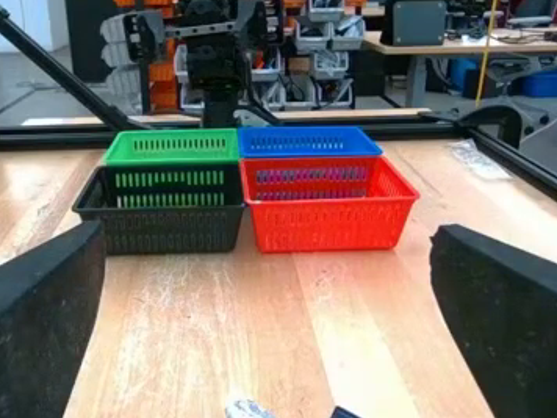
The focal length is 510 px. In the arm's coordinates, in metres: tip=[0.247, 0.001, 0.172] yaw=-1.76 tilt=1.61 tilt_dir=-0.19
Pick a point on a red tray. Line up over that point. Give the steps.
Red tray: pixel (329, 204)
Going straight down, the gripper lands: below the picture
Error right in the picture ≈ 0.079 m
Error up in the picture ≈ 0.298 m
Picture right, in the arm's axes = (cos(yaw), sin(yaw)) = (cos(-1.76), sin(-1.76)) = (-0.188, -0.982)
Picture up, in the arm's axes = (-sin(yaw), cos(yaw)) = (0.982, -0.188)
Move = error right * picture right + error up * picture up = 0.079 * (-0.188, -0.982) + 0.298 * (0.982, -0.188) = (0.278, -0.134) m
Goal = tip + move = (0.247, 0.001) + (0.278, -0.134) = (0.525, -0.133) m
Length of the move = sqrt(0.278^2 + (-0.134)^2) = 0.309 m
Lined up before the move (within 0.02 m)? 0.309 >= 0.02, so no
